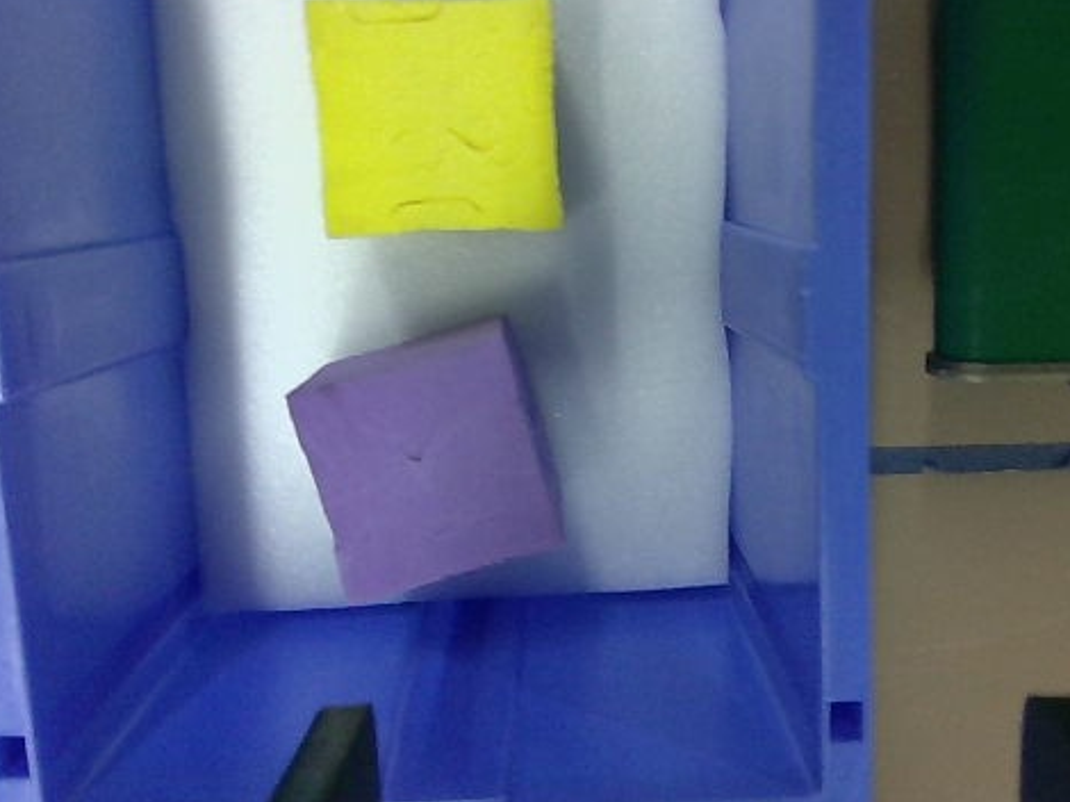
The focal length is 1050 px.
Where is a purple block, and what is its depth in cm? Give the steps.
Position in the image: (429, 459)
Opposite edges: (319, 495), (535, 430)
Apparent size = sqrt((535 - 319)^2 + (495 - 430)^2) = 226 px
Actual size: about 5.8 cm
Depth = focal length * actual size / apparent size = 1050 * 5.8 / 226 = 26.9 cm
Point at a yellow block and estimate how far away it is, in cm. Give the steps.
Position in the image: (438, 112)
Opposite edges: (320, 118), (555, 111)
Apparent size = sqrt((555 - 320)^2 + (118 - 111)^2) = 235 px
Actual size: about 5.7 cm
Depth = focal length * actual size / apparent size = 1050 * 5.7 / 235 = 25.5 cm
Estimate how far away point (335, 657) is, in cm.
31.2
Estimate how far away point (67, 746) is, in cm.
24.5
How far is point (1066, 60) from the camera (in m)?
0.287
